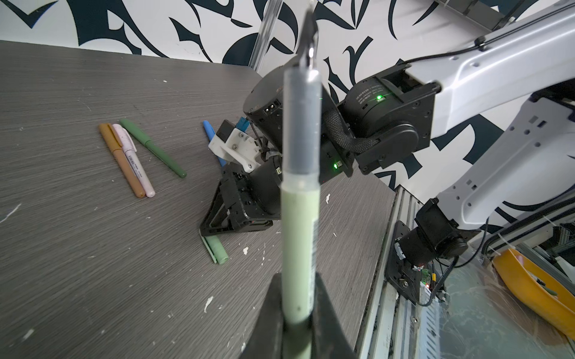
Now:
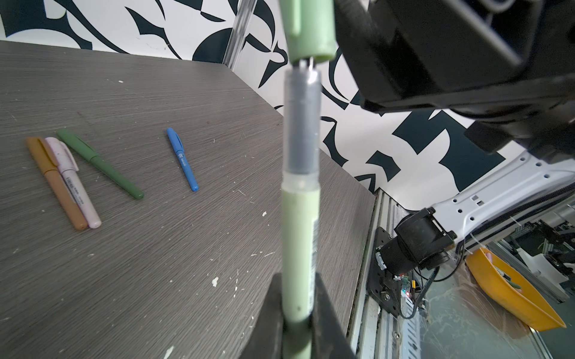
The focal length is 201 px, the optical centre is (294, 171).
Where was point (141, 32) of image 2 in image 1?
[180, 39]
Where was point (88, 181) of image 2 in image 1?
[144, 160]
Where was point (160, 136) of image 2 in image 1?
[197, 127]
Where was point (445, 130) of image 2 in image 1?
[469, 125]
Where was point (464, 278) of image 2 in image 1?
[490, 279]
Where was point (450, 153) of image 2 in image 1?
[475, 149]
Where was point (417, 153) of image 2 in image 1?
[439, 149]
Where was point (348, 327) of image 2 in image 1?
[366, 308]
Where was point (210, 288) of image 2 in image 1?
[242, 255]
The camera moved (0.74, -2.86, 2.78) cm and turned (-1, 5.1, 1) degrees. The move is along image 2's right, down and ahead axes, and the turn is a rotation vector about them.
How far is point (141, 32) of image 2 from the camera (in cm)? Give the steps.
Match in image 1: (180, 39)
Lens distortion: small, but non-square pixels can throw off triangulation
Depth ≈ 51.7 cm
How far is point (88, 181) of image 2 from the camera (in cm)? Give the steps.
Match in image 1: (144, 160)
Lens distortion: small
Corrected for the turn = (144, 160) rotated by (1, -5.1, -1) degrees = (114, 158)
Parallax in x = 114 - 88 = 26 px
Pixels from centre = 114 - 294 = -180 px
Depth = (focal length * move right - pixels from centre * move ahead) / parallax = (201 * 0.74 - (-180) * 2.78) / 26 = (148.74 - (-500.4)) / 26 = 649.14 / 26 = 25.0 cm
